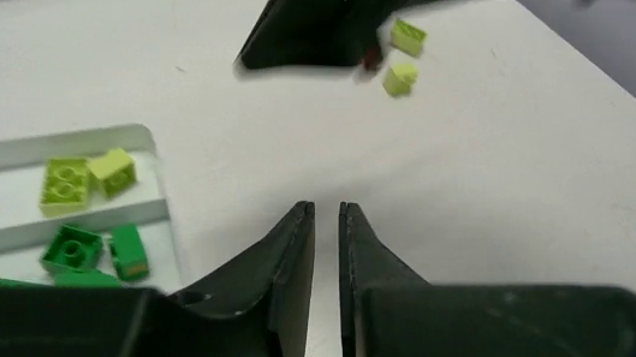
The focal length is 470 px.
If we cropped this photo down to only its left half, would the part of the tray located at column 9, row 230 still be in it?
yes

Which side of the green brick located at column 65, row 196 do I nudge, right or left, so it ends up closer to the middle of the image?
left

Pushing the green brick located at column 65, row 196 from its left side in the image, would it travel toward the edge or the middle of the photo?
the middle

